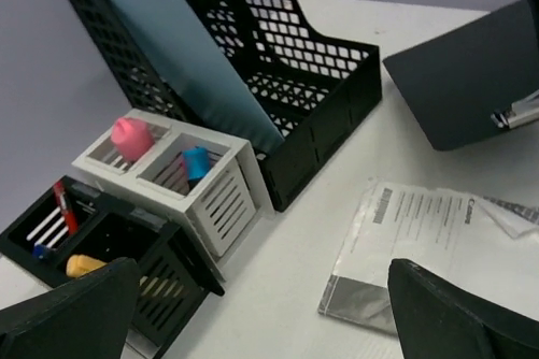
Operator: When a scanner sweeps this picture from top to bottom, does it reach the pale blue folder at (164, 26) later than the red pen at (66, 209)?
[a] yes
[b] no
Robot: b
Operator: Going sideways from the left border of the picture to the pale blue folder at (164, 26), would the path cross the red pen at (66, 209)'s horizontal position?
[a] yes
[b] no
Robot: a
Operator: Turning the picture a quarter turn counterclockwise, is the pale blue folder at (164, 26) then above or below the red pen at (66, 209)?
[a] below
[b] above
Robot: b
